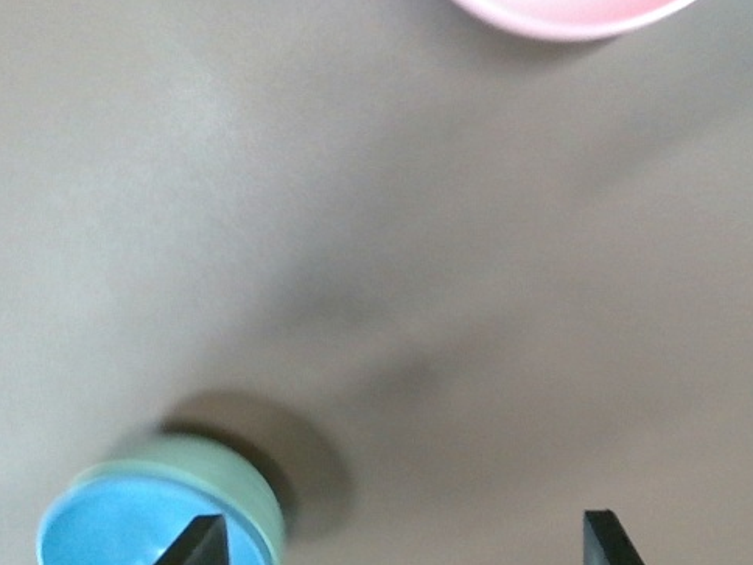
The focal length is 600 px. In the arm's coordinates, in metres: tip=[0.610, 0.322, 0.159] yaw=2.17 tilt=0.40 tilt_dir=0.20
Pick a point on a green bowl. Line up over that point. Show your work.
Green bowl: at (266, 508)
Where the gripper would land: (474, 270)
Gap right in the image ≈ -0.110 m
Gap up in the image ≈ -0.129 m
Image right, in the arm's axes = (cos(yaw), sin(yaw)) = (cos(2.17), sin(2.17)) = (-0.564, 0.826)
Image up, in the arm's axes = (-sin(yaw), cos(yaw)) = (-0.826, -0.564)
Move = gap right × image right + gap up × image up = -0.110 × (-0.564, 0.826) + (-0.129) × (-0.826, -0.564) = (0.169, -0.018) m
New position = tip + move = (0.610, 0.322) + (0.169, -0.018) = (0.779, 0.304) m
Distance to move = √(0.169² + (-0.018)²) = 0.170 m
Already lined up (within 0.02 m)? 0.170 ≥ 0.02, so no
